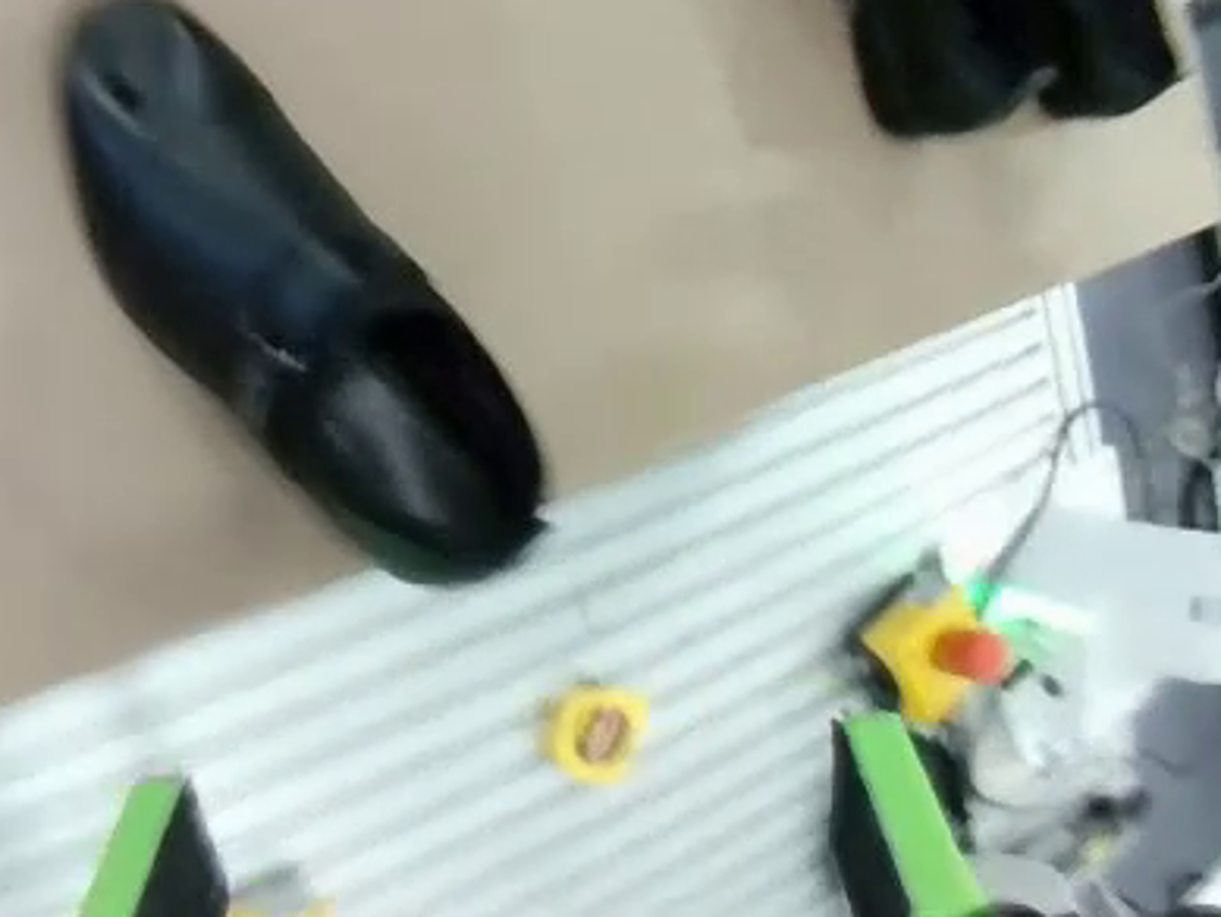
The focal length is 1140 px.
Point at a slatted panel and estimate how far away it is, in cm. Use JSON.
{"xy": [437, 780], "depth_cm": 65.2}
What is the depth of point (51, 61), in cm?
40.9
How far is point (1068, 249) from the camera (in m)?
0.688
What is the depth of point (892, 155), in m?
0.609
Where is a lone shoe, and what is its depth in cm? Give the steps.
Location: (296, 340)
Endpoints: (191, 375), (369, 221)
Apparent size = sqrt((369 - 191)^2 + (375 - 221)^2) = 235 px
Real size: about 8.5 cm
Distance = focal length * real size / apparent size = 1140 * 8.5 / 235 = 41.2 cm
